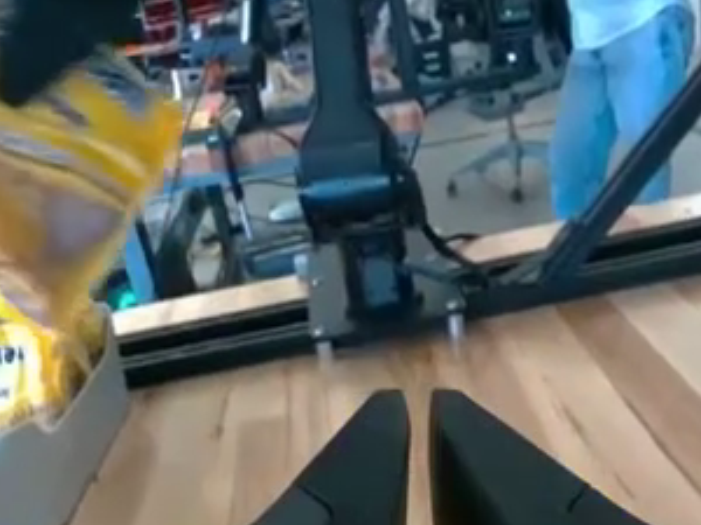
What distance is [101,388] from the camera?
545mm

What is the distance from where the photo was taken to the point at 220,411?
563 mm

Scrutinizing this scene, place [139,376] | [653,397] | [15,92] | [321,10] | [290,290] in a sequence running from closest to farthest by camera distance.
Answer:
[15,92], [653,397], [321,10], [139,376], [290,290]

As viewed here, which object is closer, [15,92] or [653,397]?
[15,92]

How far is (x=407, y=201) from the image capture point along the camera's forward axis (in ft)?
1.949

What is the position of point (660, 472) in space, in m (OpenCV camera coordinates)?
(0.169, 0.115, 0.405)

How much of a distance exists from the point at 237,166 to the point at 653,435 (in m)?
1.294

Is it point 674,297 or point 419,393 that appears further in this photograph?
point 674,297

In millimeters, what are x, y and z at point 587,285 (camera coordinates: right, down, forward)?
(194, 20, 618)

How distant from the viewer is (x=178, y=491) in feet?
1.564

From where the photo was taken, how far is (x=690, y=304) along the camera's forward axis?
0.572 metres

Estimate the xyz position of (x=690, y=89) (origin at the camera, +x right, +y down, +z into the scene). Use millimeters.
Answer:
(257, -130, 574)

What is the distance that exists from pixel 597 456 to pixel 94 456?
0.328 meters

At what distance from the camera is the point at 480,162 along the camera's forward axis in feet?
12.820

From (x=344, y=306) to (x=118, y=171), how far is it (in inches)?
13.38

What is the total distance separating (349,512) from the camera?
67mm

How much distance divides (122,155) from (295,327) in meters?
0.356

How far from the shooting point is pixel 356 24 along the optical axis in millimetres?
569

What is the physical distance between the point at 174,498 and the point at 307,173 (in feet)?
0.822

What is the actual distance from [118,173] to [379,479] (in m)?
0.252

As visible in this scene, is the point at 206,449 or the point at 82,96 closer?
the point at 82,96

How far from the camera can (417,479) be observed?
101mm

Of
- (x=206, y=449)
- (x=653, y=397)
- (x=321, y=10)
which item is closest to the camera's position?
(x=653, y=397)
